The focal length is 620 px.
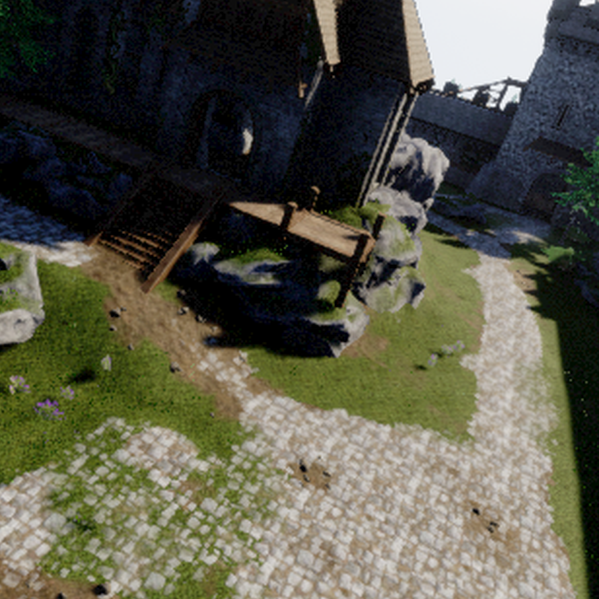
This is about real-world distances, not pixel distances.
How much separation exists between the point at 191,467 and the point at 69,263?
28.5 feet

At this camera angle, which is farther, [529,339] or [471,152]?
[471,152]

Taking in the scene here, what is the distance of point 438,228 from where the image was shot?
45.0 metres

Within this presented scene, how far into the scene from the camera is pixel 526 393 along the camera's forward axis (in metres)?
27.3

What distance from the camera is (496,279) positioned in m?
39.5

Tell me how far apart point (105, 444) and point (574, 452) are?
1734 centimetres

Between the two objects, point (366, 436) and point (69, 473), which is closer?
point (69, 473)

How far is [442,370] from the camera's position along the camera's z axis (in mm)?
26645

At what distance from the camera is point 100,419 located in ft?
57.6

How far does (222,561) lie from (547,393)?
18.1 m

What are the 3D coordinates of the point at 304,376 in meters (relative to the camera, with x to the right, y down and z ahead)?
(0.08, 2.81, 22.92)

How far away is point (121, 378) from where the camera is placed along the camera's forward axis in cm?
1898

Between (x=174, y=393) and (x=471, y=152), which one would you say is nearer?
(x=174, y=393)

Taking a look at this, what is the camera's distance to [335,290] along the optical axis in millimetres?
25092

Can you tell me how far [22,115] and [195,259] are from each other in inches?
455

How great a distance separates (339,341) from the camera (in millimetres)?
24789

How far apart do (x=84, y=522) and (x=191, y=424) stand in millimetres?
4835

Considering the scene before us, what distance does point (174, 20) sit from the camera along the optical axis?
2580 centimetres

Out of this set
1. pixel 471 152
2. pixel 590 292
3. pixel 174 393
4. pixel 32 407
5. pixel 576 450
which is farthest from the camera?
pixel 471 152

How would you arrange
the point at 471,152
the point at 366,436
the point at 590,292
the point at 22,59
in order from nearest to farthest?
the point at 366,436 → the point at 22,59 → the point at 590,292 → the point at 471,152

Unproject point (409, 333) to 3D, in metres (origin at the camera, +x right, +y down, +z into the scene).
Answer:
(4.78, 1.53, 28.65)

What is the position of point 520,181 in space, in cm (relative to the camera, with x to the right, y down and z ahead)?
(1904, -1035, 5707)

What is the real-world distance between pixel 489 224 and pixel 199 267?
33.0m
